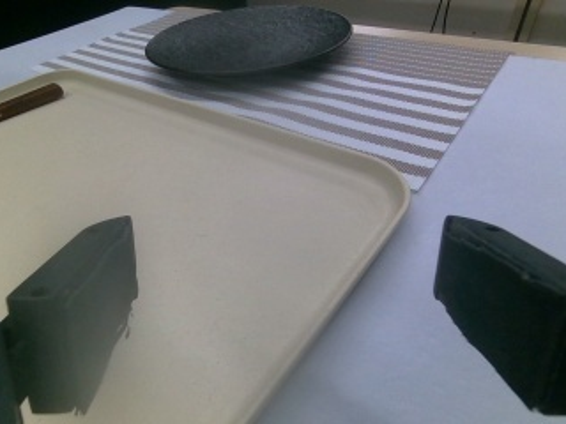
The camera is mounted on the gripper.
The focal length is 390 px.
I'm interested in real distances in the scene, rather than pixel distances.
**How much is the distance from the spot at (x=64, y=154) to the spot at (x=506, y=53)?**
15.1 inches

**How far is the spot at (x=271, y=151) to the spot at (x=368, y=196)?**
2.9 inches

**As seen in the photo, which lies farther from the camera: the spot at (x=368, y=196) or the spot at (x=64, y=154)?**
The spot at (x=64, y=154)

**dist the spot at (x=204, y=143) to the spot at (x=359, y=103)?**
4.9 inches

